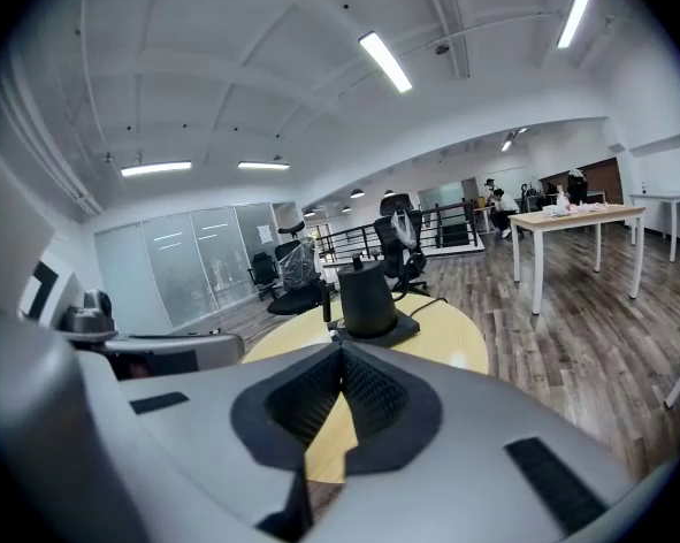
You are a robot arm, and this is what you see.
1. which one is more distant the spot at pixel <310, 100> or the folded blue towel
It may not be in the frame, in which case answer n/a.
n/a
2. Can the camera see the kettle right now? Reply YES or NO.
YES.
